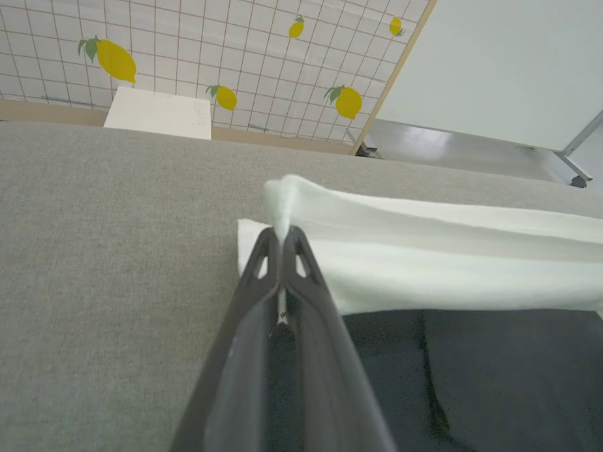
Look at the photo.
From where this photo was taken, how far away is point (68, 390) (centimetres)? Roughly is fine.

17 centimetres.

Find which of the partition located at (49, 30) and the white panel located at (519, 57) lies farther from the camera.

The white panel.

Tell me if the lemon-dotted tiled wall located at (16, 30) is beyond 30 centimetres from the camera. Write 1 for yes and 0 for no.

1

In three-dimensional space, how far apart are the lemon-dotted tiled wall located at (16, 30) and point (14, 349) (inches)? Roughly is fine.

30 inches.

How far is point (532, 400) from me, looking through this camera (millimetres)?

243 millimetres.

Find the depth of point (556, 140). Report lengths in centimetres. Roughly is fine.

149 centimetres.

